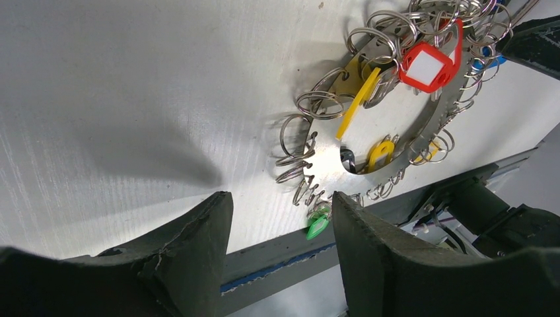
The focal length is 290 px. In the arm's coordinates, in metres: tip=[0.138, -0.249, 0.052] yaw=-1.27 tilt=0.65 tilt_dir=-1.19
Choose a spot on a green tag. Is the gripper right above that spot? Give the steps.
Green tag: pixel (319, 224)
Going straight down, the gripper lands at: (253, 165)
Error right in the picture ≈ 0.053 m
Error up in the picture ≈ -0.103 m
Picture right, in the arm's axes = (cos(yaw), sin(yaw)) = (cos(-1.27), sin(-1.27)) = (0.296, -0.955)
Picture up, in the arm's axes = (-sin(yaw), cos(yaw)) = (0.955, 0.296)
Move = error right × picture right + error up × picture up = 0.053 × (0.296, -0.955) + (-0.103) × (0.955, 0.296) = (-0.083, -0.081) m
Goal = tip + move = (0.138, -0.249) + (-0.083, -0.081) = (0.055, -0.330) m
Distance to move = √((-0.083)² + (-0.081)²) = 0.116 m
Lined up (within 0.02 m)? 0.116 ≥ 0.02, so no
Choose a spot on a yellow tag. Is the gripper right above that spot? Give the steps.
Yellow tag: pixel (382, 152)
Going straight down, the gripper lands at: (253, 165)
Error right in the picture ≈ 0.104 m
Error up in the picture ≈ -0.039 m (measured in the arm's xy plane; from this camera angle, the point appears above the landing spot)
Picture right, in the arm's axes = (cos(yaw), sin(yaw)) = (cos(-1.27), sin(-1.27)) = (0.296, -0.955)
Picture up, in the arm's axes = (-sin(yaw), cos(yaw)) = (0.955, 0.296)
Move = error right × picture right + error up × picture up = 0.104 × (0.296, -0.955) + (-0.039) × (0.955, 0.296) = (-0.006, -0.111) m
Goal = tip + move = (0.138, -0.249) + (-0.006, -0.111) = (0.132, -0.360) m
Distance to move = √((-0.006)² + (-0.111)²) = 0.111 m
Lined up (within 0.02 m)? 0.111 ≥ 0.02, so no
